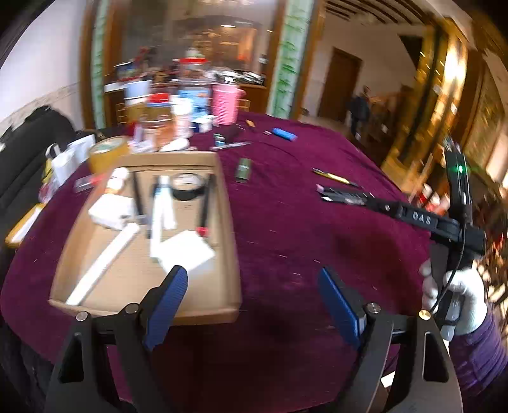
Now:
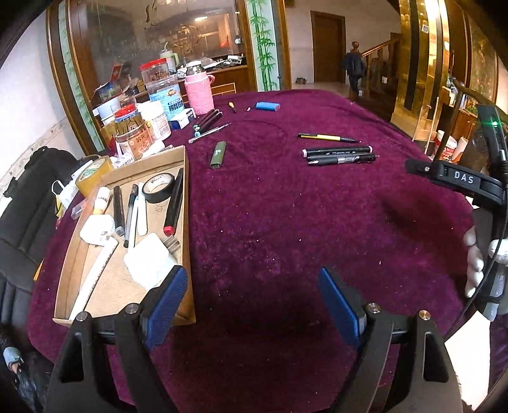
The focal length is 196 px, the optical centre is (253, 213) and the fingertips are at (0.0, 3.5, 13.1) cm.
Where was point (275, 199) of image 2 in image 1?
[295, 223]
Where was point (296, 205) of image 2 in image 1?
[313, 233]
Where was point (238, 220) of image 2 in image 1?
[263, 234]
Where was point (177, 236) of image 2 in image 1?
[212, 238]
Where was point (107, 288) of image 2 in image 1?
[122, 277]
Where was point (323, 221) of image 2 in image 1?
[334, 250]
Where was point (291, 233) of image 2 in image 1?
[309, 255]
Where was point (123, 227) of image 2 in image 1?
[146, 216]
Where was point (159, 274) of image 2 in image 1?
[196, 273]
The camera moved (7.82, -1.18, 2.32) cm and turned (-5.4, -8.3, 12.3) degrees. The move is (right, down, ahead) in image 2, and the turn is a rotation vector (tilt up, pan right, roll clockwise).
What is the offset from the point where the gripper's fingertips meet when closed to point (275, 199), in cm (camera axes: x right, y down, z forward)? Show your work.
In image 1: (295, 223)
Lens distortion: small
Corrected for the turn = (295, 223) rotated by (5.4, 8.3, -12.3) degrees = (325, 192)
Parallax in x = 325 - 275 = 50 px
Pixels from centre = 325 - 253 = 72 px
Depth = (focal length * move right - pixels from centre * move ahead) / parallax = (196 * 7.82 - 72 * 2.32) / 50 = (1532.72 - 167.04) / 50 = 1365.68 / 50 = 27.3 cm
Right of the camera = (x - centre x) * depth / focal length = (275 - 253) * 27.3 / 196 = 3.1 cm
Down from the camera = (y - centre y) * depth / focal length = (199 - 213) * 27.3 / 196 = -1.9 cm
Offset = (right, down, depth) - fingertips = (3.1, -1.9, 27.3) - (0.0, 3.5, 13.1) = (3.1, -5.4, 14.2) cm
Would the fingertips close on that exact spot? no
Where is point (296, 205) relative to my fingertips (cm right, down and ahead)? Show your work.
In image 1: (313, 233)
Lens distortion: small
Corrected for the turn = (313, 233) rotated by (5.4, 8.3, -12.3) degrees = (346, 198)
Parallax in x = 346 - 296 = 50 px
Pixels from centre = 346 - 253 = 93 px
Depth = (focal length * move right - pixels from centre * move ahead) / parallax = (196 * 7.82 - 93 * 2.32) / 50 = (1532.72 - 215.76) / 50 = 1316.96 / 50 = 26.3 cm
Right of the camera: about 5.9 cm
Down from the camera: about -1.1 cm
Offset = (right, down, depth) - fingertips = (5.9, -1.1, 26.3) - (0.0, 3.5, 13.1) = (5.9, -4.6, 13.2) cm
Would the fingertips close on that exact spot? no
